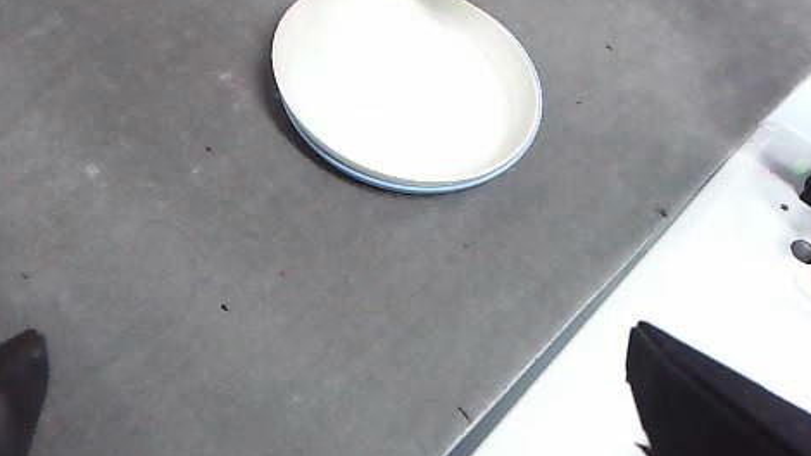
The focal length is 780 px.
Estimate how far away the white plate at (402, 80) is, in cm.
58.6
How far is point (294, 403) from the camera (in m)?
0.461
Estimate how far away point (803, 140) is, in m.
0.625
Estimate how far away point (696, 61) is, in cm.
66.5
